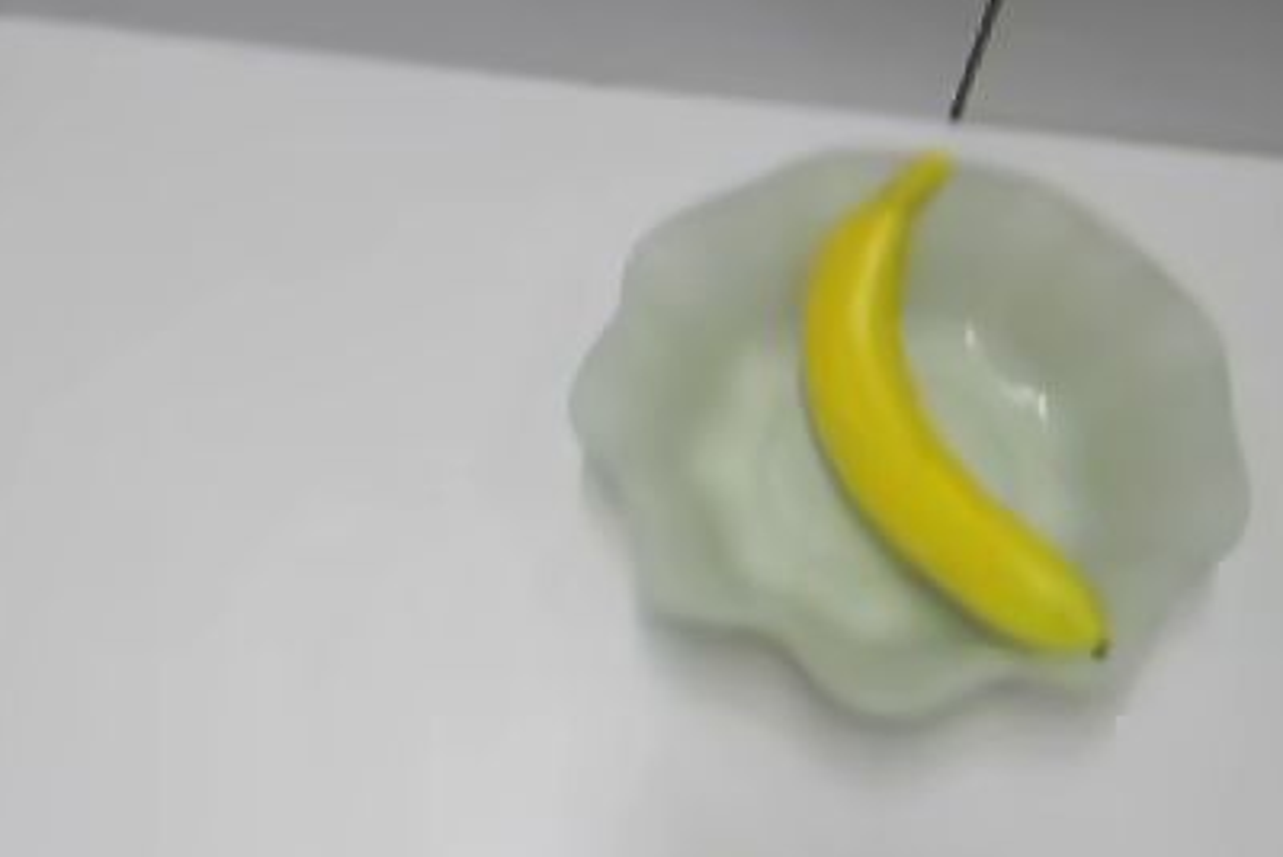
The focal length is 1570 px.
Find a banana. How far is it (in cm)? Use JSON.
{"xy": [973, 550], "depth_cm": 49.7}
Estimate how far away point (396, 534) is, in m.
0.53
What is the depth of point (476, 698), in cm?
51.0
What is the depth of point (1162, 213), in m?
0.61
